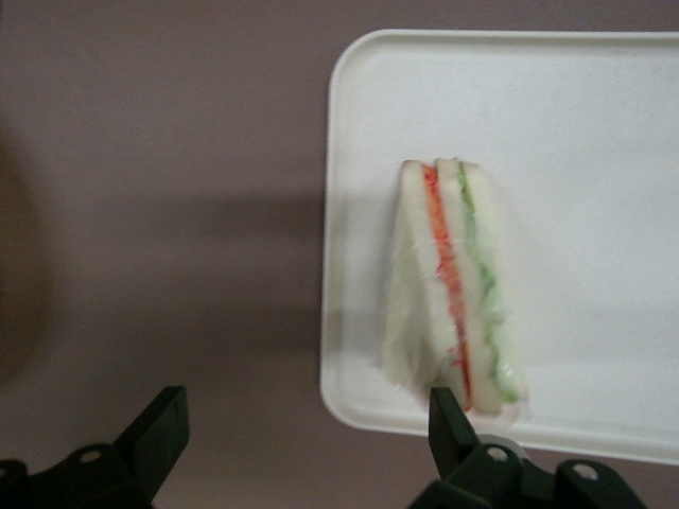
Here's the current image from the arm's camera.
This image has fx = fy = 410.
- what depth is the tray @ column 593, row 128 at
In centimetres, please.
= 24.3
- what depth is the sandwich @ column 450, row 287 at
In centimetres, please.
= 21.8
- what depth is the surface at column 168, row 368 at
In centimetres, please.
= 32.8
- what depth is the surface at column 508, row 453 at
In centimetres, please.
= 10.3
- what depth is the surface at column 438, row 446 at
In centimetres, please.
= 13.2
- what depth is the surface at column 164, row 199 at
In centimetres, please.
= 29.2
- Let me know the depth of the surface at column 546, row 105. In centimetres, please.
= 24.3
